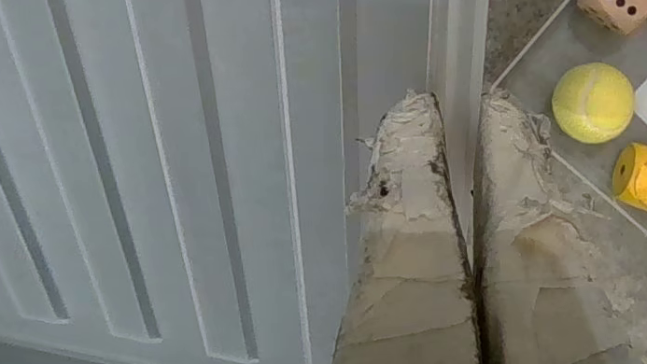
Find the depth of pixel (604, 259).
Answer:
51.9cm.
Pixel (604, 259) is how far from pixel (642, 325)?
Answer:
7.5cm.
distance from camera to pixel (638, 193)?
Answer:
45.8cm.
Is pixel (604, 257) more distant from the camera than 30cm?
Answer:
Yes.
